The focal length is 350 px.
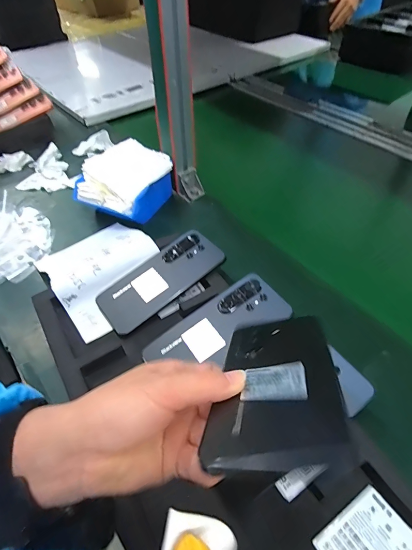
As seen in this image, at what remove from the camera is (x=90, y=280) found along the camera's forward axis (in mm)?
460

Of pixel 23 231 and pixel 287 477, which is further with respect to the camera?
pixel 23 231

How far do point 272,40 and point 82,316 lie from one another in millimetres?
1305

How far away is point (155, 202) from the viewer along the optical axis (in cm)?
57.8

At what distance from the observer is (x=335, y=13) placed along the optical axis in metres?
1.384

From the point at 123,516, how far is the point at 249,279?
267 mm

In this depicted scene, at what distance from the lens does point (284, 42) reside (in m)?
1.265

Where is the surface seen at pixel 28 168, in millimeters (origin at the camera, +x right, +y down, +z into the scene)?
(-368, -219, 718)

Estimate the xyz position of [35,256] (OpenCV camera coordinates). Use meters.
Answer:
(-0.263, -0.028, 0.535)

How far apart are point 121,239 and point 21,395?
0.971 feet

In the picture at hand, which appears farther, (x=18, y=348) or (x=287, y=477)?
(x=18, y=348)

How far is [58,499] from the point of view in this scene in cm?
20.2

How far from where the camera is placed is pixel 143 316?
427 mm

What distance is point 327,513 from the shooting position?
294 mm

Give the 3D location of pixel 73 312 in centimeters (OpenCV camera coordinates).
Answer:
(-17.2, 4.9, 44.8)

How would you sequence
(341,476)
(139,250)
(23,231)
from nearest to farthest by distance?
(341,476) < (139,250) < (23,231)

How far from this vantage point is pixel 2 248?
1.804 ft

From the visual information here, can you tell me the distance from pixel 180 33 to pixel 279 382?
480mm

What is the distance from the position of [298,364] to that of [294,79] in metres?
1.786

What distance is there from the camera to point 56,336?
1.429ft

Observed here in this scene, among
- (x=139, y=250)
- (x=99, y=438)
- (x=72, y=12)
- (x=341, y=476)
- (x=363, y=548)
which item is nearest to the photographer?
(x=99, y=438)

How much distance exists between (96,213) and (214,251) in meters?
0.258

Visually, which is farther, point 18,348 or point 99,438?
point 18,348
